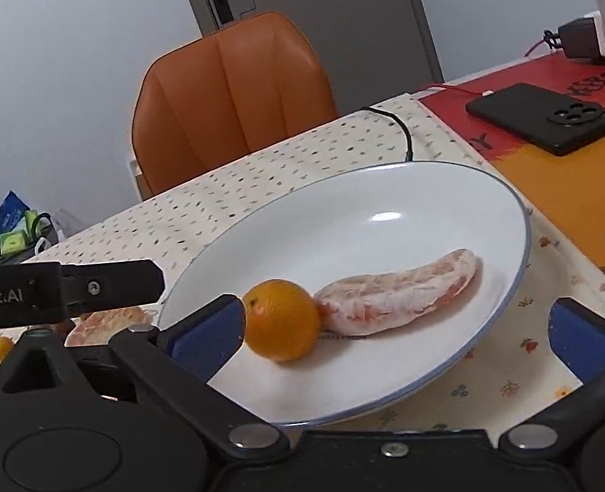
- How far is the small orange seen at <280, 329> located from the phone seen at <544, 115> in millimeters?
- Looks like 297 millimetres.
- Is distance camera to the phone seen at <544, 115> smaller than 180 millimetres? Yes or no?
- no
- Tell me how far it is between pixel <436, 228> and the peeled pomelo segment seen at <400, 298>. (Unit: millimeters)
- Approximately 73 millimetres.
- Give me the direct distance from pixel <440, 1> to the white plate seen at <381, 187>. (Unit: millimeters)
- It comes to 1560 millimetres.
- Tell me how far into the scene the white plate seen at <381, 187> sits, measured from the camera. (Unit: millimeters)
- It's 316 millimetres away.
- What's the additional depth of pixel <213, 22> compared with the peeled pomelo segment seen at <400, 298> in millimeters?
- Roughly 1519 millimetres.
- Of pixel <281, 379> and pixel <440, 1>, which sits deeper in the scene?
- Pixel <440, 1> is deeper.
- What distance separates the small orange seen at <280, 329> from the camera in millimeters?
- It's about 234 millimetres away.
